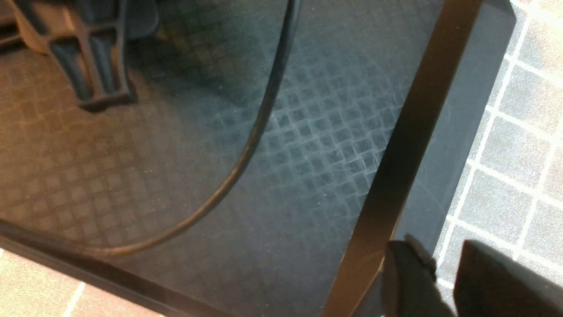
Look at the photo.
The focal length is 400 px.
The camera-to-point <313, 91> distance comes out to 10.2 inches.
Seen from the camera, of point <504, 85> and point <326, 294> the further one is point <504, 85>.
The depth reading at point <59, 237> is 9.1 inches.
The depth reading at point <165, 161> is 9.5 inches.
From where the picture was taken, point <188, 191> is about 9.5 inches away.
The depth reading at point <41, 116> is 9.3 inches.
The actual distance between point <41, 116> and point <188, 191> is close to 3.8 inches.
